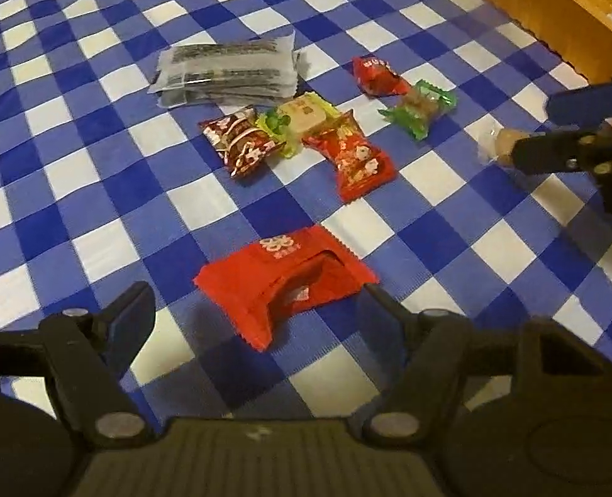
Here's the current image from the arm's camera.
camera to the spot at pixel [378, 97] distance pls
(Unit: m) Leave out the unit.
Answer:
0.28
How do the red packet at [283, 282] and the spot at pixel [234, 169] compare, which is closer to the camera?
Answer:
red packet at [283, 282]
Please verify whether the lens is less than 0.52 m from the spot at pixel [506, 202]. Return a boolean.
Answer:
True
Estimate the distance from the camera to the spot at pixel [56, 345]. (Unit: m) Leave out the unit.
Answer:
0.08
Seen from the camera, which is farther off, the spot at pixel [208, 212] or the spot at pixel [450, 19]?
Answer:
spot at pixel [450, 19]
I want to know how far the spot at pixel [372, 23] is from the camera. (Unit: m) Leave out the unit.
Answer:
0.32
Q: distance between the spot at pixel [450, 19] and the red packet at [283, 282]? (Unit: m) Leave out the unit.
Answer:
0.26
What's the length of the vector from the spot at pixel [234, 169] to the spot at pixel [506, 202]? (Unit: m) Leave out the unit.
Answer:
0.15
